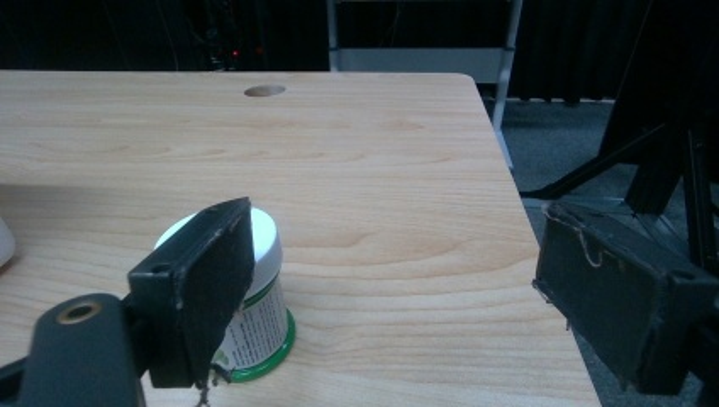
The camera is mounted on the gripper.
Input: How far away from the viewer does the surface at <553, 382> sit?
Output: 13.7cm, roughly.
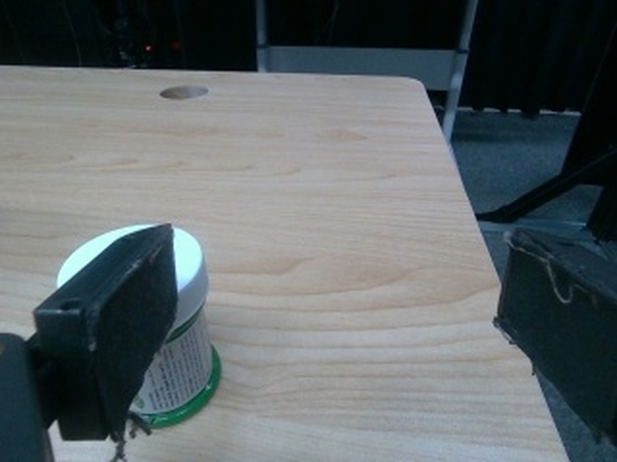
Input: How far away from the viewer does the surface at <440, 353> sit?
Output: 16.5cm, roughly.
